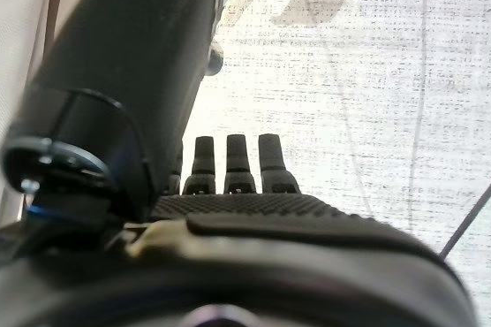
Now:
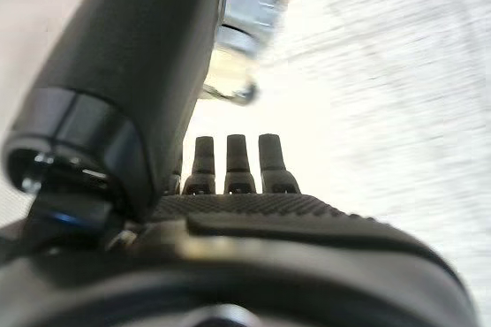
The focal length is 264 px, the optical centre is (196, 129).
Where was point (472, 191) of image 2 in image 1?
[399, 218]
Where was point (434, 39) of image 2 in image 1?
[412, 68]
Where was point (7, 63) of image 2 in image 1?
out of view
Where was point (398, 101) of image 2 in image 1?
[360, 116]
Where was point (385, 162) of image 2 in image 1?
[330, 169]
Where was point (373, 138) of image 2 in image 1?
[326, 144]
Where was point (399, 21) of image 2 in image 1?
[386, 41]
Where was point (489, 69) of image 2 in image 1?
[453, 111]
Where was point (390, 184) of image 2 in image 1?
[328, 190]
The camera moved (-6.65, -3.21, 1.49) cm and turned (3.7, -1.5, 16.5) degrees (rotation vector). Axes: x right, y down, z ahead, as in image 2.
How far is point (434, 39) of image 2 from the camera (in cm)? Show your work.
Same point in image 1: (412, 68)
Lens distortion: small
Without the rotation = (412, 68) rotated by (-3.7, 1.5, -16.5) degrees = (395, 25)
Shift in x = 395 - 434 = -39 px
Pixels from centre = 395 - 196 = 199 px
Depth = (focal length * move right - pixels from centre * move ahead) / shift = (264 * (-6.65) - 199 * 1.49) / (-39) = (-1755.6 - 296.51) / (-39) = -2052.11 / (-39) = 52.6 cm
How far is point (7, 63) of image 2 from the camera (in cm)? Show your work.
Same point in image 1: out of view, so can't triangulate
Depth ≈ 30.8 cm
